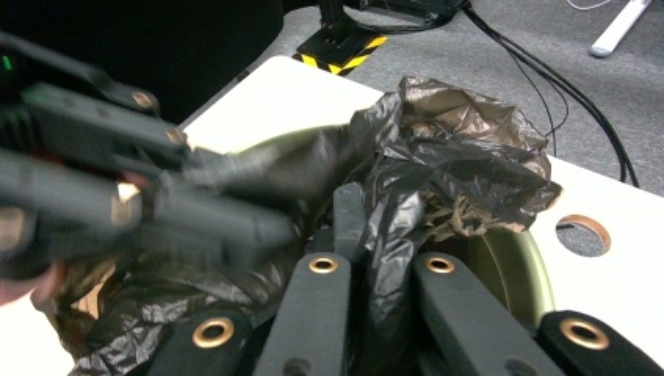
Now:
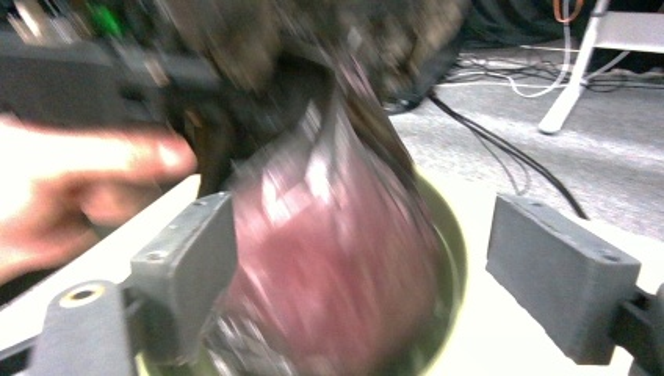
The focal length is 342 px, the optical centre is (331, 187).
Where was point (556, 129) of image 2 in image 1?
[609, 51]
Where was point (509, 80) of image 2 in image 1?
out of view
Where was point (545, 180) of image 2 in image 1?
[587, 113]
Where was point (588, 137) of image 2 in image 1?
[646, 61]
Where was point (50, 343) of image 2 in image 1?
on the gripper
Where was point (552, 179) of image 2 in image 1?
[595, 113]
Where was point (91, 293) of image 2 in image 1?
on the gripper
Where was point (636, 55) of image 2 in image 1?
out of view
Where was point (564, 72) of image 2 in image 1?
out of view
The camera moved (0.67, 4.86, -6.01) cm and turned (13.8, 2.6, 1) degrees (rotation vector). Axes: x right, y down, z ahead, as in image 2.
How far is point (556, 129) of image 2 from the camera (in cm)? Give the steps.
Match in image 1: (609, 51)
Lens distortion: small
With the camera's turn undone = (609, 51) rotated by (-13.8, -2.6, -1) degrees = (567, 138)
Disparity in x = 567 - 556 = 11 px
Pixels from centre = 567 - 331 = 236 px
Depth = (focal length · move right - pixels from centre · move ahead) / disparity = (342 · 0.67 - 236 · (-6.01)) / 11 = (229.14 - (-1418.36)) / 11 = 1647.5 / 11 = 149.8 cm
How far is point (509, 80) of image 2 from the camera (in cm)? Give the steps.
Match in image 1: out of view, so can't triangulate
Depth ≈ 188.4 cm
